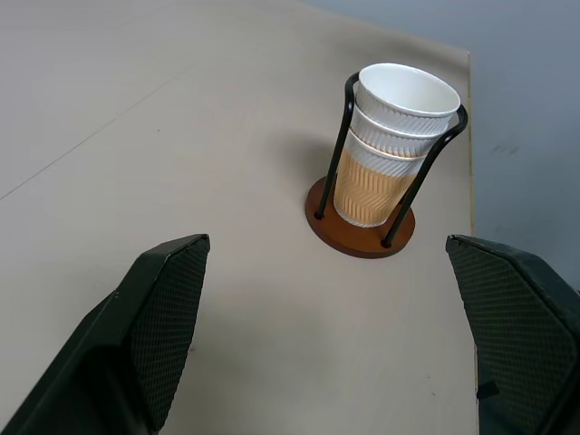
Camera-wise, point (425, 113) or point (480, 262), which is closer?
point (480, 262)

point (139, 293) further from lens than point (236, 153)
no

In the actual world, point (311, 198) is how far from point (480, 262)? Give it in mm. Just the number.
256

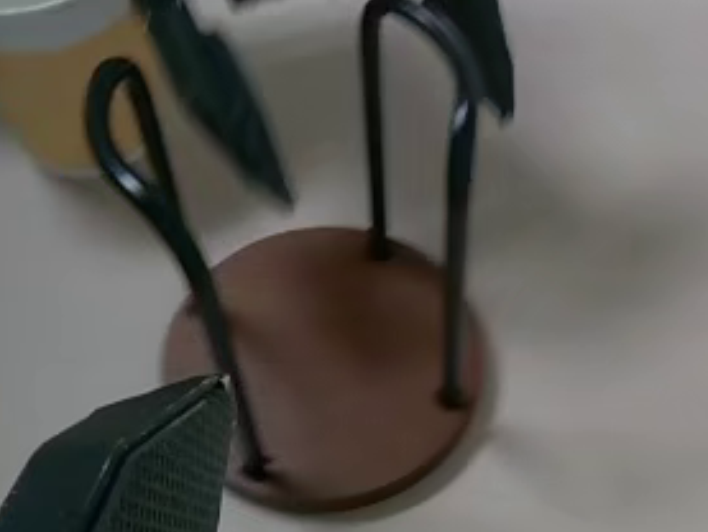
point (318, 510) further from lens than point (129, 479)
yes

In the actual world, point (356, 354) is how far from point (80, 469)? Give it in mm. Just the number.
252

